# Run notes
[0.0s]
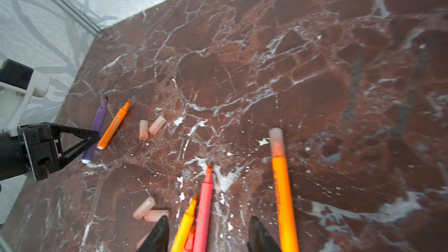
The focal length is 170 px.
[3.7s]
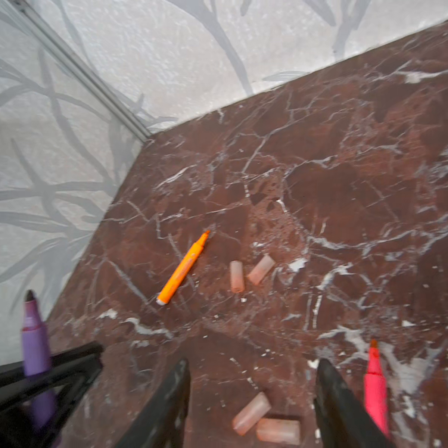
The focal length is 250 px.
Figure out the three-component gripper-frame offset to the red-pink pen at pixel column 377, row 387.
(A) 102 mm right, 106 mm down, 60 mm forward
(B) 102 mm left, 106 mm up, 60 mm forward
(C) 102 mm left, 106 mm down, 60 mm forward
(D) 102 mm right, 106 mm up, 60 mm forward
A
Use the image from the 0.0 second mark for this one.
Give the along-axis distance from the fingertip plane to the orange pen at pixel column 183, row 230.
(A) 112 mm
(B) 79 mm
B
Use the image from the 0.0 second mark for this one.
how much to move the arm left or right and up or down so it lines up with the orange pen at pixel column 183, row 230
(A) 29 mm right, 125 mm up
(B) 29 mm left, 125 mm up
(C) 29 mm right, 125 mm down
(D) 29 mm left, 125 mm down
D
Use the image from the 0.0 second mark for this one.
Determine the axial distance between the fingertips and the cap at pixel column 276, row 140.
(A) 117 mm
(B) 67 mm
A
